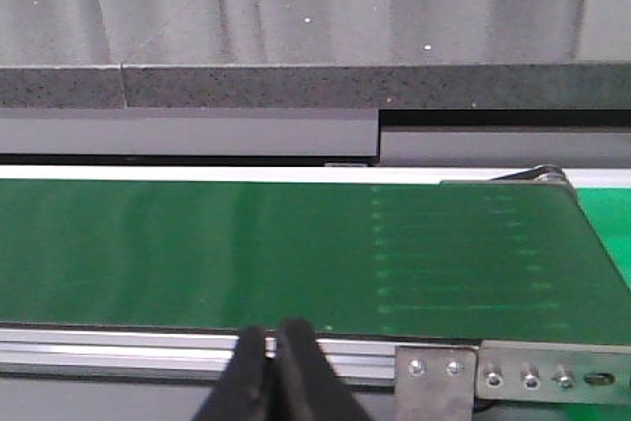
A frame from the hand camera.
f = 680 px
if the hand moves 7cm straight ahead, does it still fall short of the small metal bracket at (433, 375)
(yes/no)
yes
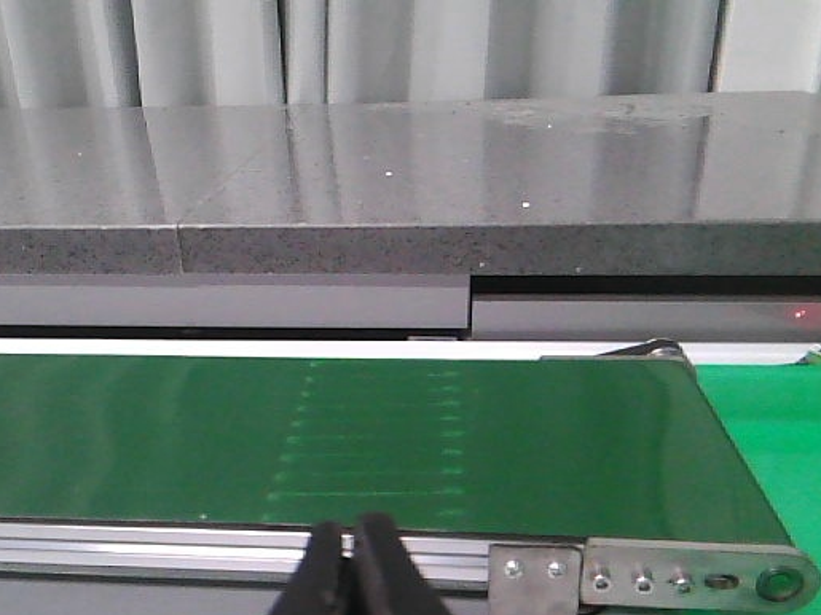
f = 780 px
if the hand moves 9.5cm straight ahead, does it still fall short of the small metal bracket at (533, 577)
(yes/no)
yes
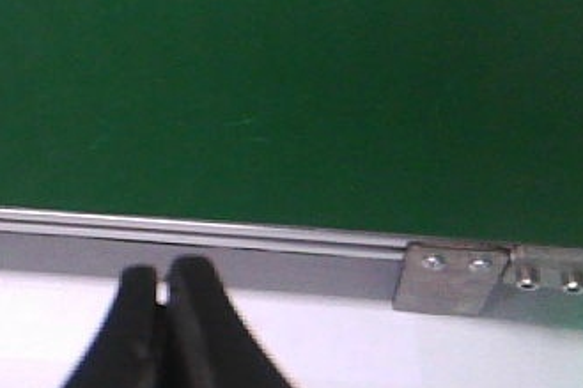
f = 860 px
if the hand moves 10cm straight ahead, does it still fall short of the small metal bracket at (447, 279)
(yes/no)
yes
